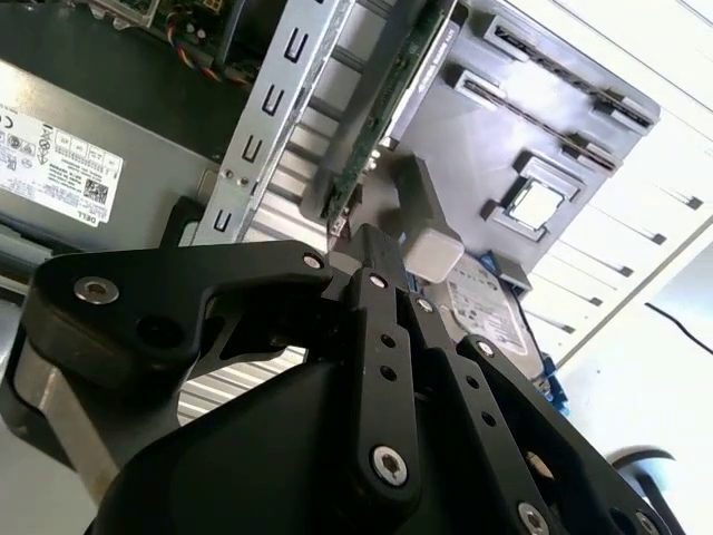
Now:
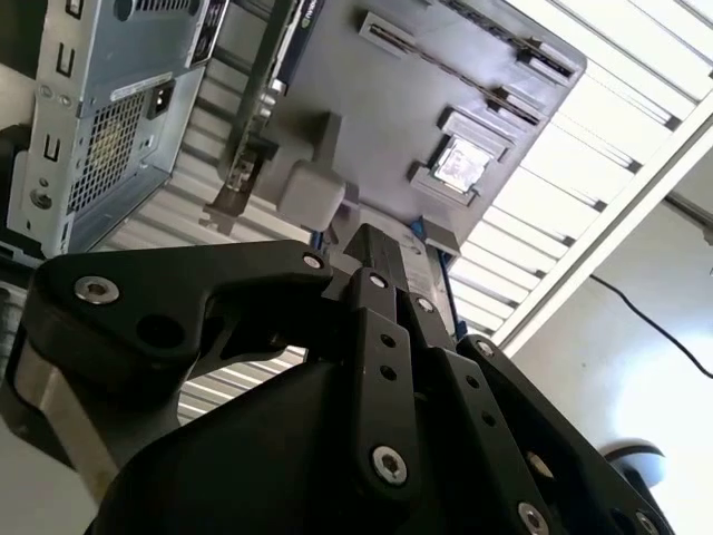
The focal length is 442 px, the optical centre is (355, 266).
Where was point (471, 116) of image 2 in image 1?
[548, 161]
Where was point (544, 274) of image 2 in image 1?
[600, 302]
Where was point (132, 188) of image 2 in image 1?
hidden
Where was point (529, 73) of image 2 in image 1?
[607, 121]
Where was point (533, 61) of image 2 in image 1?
[614, 113]
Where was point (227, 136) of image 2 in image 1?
[313, 176]
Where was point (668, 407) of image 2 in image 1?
[681, 412]
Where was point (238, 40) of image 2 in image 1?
[333, 91]
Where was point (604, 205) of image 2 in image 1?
[663, 239]
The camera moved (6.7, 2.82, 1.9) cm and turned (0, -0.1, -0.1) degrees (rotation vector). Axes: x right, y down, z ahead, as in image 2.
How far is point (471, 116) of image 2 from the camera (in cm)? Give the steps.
Same point in image 1: (548, 161)
Lens distortion: small
Without the rotation = (548, 161) rotated by (0, 0.1, 0.1) degrees = (549, 161)
Disparity in x = 549 - 471 = 78 px
Pixels from centre = 549 - 355 = 194 px
Depth = (focal length * move right - pixels from centre * move ahead) / disparity = (442 * 6.7 - 194 * 1.9) / 78 = (2961.4 - 368.6) / 78 = 2592.8 / 78 = 33.2 cm
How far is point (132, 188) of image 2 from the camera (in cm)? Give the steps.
Same point in image 1: hidden, so can't triangulate
Depth ~ 30.9 cm
